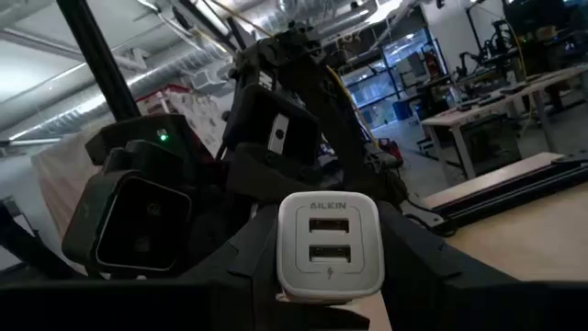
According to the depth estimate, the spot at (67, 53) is 3.0m from the camera.
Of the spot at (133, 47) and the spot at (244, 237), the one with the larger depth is the spot at (133, 47).
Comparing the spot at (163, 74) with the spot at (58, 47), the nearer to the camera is the spot at (58, 47).
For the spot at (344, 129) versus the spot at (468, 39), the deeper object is the spot at (468, 39).
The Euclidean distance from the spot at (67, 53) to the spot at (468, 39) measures 5.0m.
